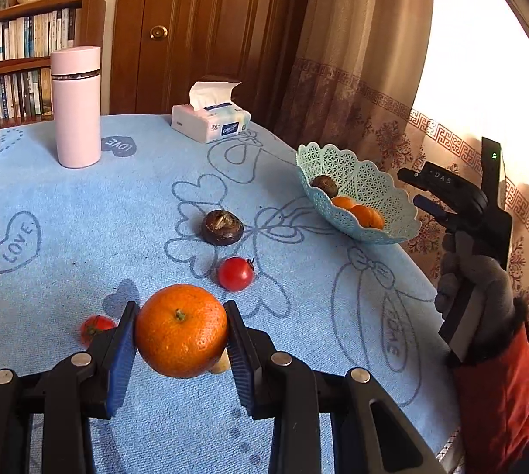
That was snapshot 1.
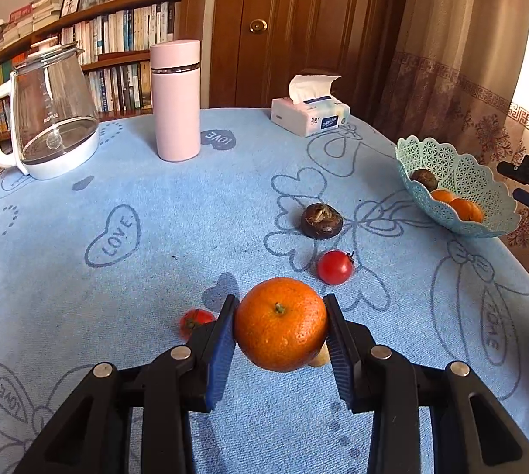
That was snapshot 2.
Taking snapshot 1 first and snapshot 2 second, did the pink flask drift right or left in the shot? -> Right.
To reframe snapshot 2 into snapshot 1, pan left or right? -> Right.
